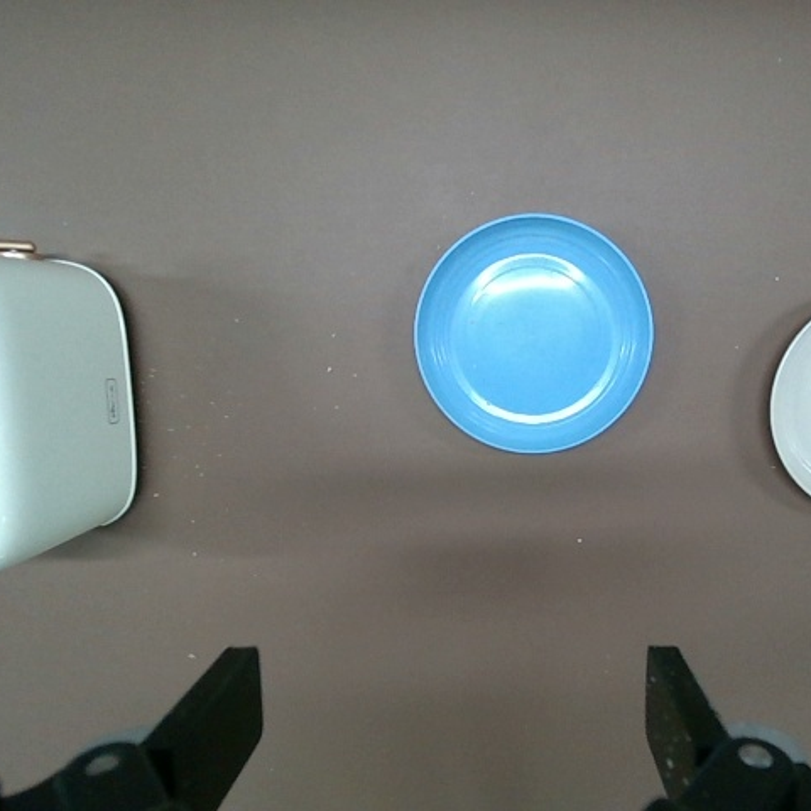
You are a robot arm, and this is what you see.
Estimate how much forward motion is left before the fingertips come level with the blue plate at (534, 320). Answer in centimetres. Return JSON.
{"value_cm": 40.8}

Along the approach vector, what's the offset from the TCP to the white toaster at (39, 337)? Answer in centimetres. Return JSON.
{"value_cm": 30.1}

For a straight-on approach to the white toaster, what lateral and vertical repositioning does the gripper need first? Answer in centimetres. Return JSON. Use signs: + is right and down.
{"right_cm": -31.2, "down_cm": -9.0}

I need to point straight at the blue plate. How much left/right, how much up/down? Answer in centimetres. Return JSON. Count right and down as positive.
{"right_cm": 4.2, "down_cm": -10.6}

